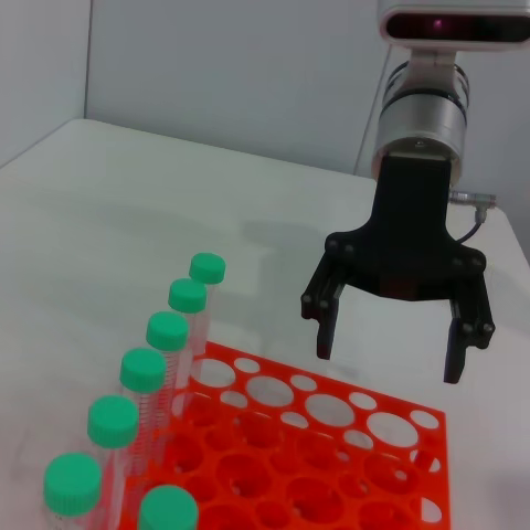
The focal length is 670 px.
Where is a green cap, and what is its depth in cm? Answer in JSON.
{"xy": [168, 508], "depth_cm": 23.8}
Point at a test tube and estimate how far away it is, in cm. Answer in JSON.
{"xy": [114, 416], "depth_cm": 27.4}
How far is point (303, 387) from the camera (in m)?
0.417
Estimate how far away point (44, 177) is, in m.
0.753
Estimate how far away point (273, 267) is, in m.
0.650
